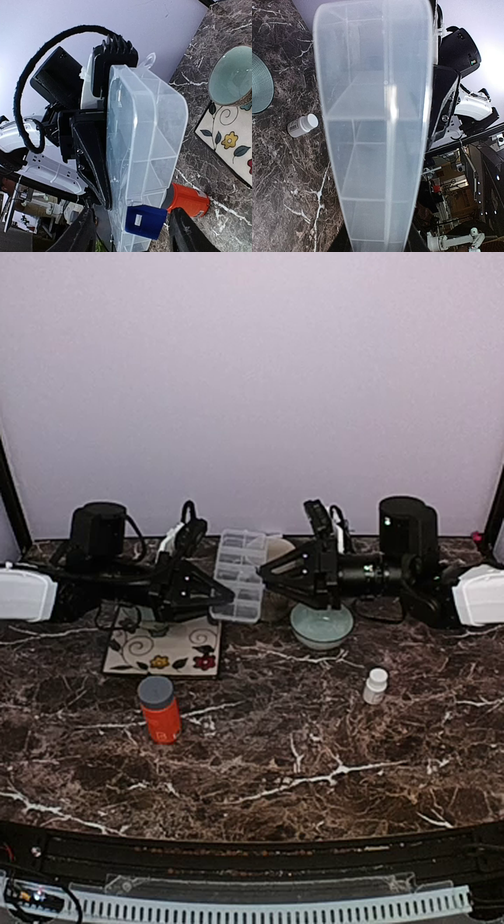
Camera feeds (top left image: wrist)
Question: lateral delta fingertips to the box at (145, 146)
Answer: Right 0.5 cm.

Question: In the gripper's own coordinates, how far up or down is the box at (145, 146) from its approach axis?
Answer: Up 4.5 cm.

